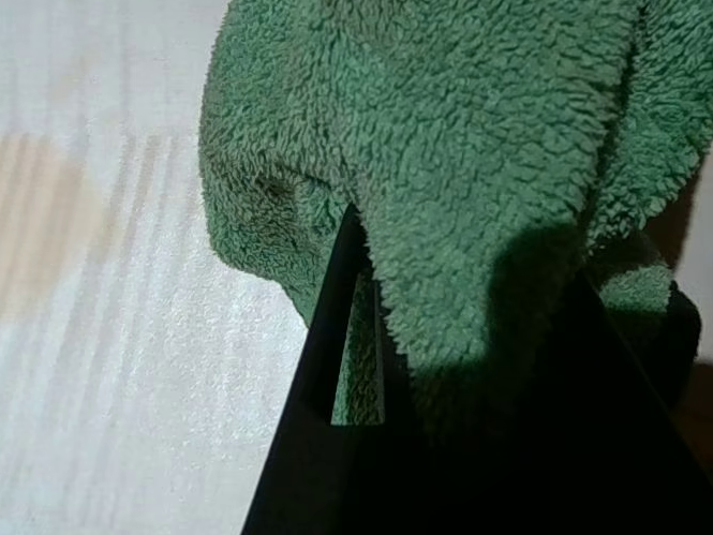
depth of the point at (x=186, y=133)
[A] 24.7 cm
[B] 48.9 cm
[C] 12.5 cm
A
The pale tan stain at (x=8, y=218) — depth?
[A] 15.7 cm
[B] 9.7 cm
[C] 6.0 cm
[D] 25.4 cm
D
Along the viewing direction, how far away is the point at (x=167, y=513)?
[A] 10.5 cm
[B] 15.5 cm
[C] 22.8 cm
C
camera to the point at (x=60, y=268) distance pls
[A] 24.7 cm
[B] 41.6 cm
A
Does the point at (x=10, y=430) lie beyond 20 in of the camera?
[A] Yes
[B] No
B
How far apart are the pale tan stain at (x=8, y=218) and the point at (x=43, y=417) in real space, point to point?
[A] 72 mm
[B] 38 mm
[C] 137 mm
A
